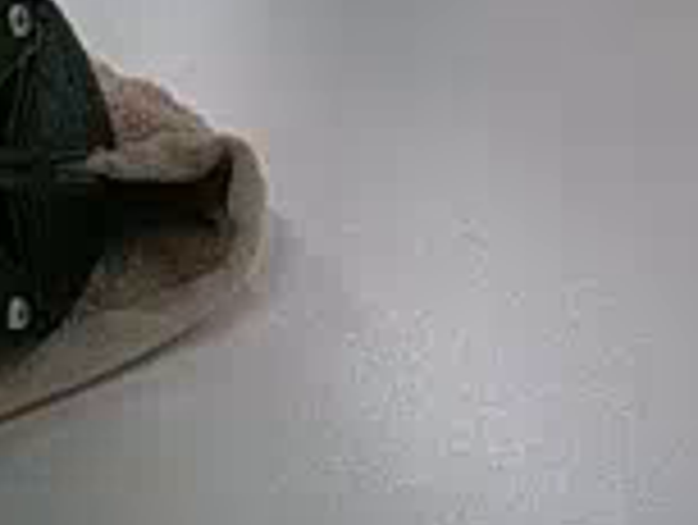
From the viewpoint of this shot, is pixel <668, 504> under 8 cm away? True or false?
false

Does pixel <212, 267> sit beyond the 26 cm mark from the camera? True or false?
false

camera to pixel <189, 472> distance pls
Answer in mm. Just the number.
159

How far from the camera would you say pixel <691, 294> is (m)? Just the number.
0.206

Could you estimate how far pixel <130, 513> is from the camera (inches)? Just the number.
5.9

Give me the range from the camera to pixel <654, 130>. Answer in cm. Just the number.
28.2

